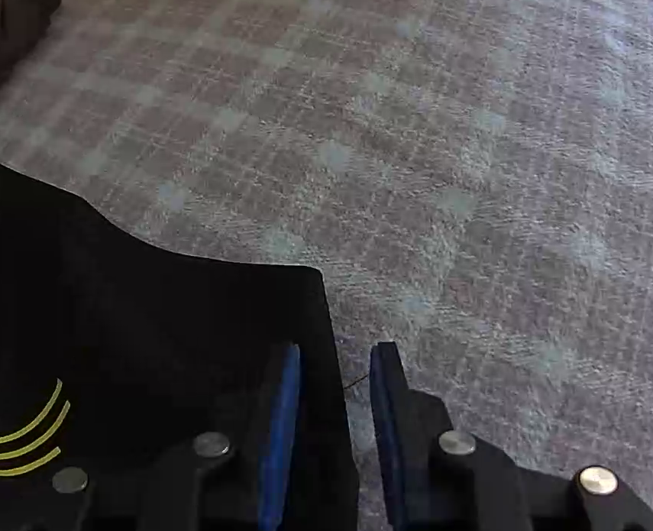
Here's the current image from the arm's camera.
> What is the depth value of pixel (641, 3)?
Its depth is about 197 millimeters.
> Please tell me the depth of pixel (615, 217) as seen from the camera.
148 millimeters from the camera.
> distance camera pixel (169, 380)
The camera is 139 millimeters from pixel (169, 380).
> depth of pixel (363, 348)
It's roughly 141 millimeters from the lens.
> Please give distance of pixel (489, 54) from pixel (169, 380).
183 millimeters
